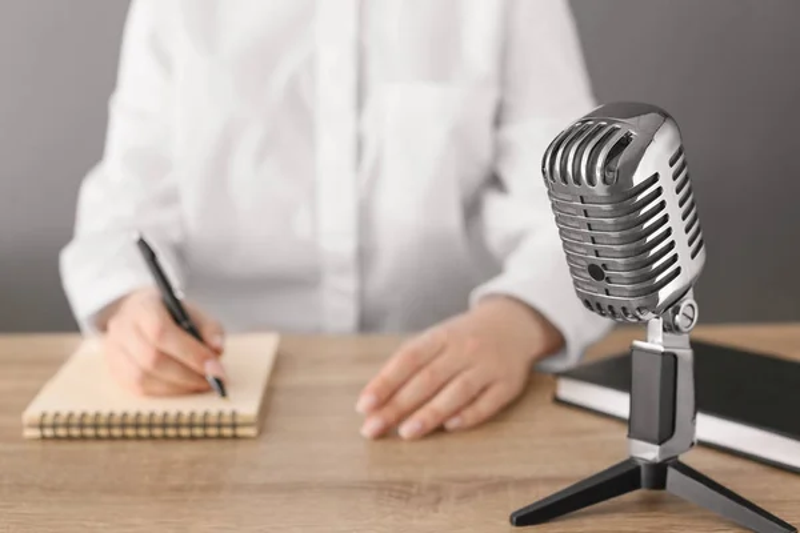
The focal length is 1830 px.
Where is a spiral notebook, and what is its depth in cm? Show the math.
Location: (151, 416)
Endpoints: (23, 413), (266, 387)
Apparent size = √((266 − 23)² + (413 − 387)²) = 244 px
Real size ≈ 14.8 cm
Depth = focal length × real size / apparent size = 1830 × 14.8 / 244 = 111.0 cm
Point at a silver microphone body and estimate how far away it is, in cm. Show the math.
Location: (626, 209)
Endpoints: (607, 105), (644, 319)
Apparent size = √((644 − 607)² + (319 − 105)²) = 217 px
Real size ≈ 10.7 cm
Depth = focal length × real size / apparent size = 1830 × 10.7 / 217 = 90.2 cm
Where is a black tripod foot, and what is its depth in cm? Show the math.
Location: (583, 495)
Endpoints: (511, 523), (639, 471)
Apparent size = √((639 − 511)² + (523 − 471)²) = 138 px
Real size ≈ 7.4 cm
Depth = focal length × real size / apparent size = 1830 × 7.4 / 138 = 98.1 cm
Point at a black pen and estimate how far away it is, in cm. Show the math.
Location: (175, 304)
Endpoints: (138, 235), (224, 396)
Apparent size = √((224 − 138)² + (396 − 235)²) = 183 px
Real size ≈ 11.8 cm
Depth = focal length × real size / apparent size = 1830 × 11.8 / 183 = 118.0 cm
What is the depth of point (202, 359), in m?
1.141
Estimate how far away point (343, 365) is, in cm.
122.7
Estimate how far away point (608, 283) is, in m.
0.911
